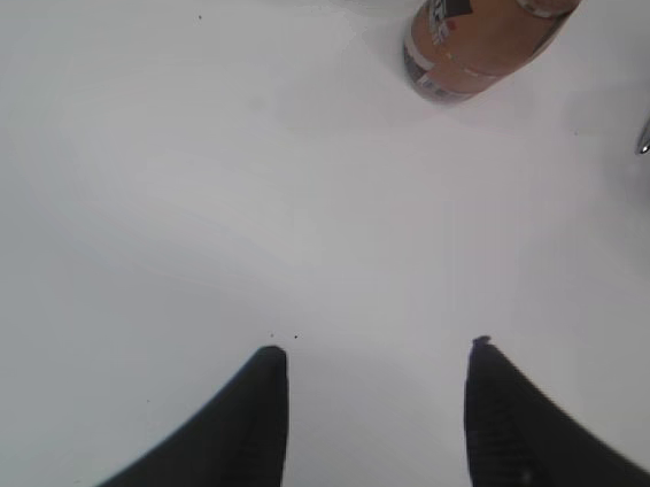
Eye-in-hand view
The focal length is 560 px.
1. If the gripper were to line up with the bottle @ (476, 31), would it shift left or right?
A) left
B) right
B
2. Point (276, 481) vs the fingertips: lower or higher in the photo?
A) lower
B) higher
A
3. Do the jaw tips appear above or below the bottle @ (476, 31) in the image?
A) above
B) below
B
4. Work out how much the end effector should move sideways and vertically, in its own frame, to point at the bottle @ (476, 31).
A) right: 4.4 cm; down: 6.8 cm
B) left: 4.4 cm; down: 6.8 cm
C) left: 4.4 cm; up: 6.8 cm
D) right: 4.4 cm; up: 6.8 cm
D
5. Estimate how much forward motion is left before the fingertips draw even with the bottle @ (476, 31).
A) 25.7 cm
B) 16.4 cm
B
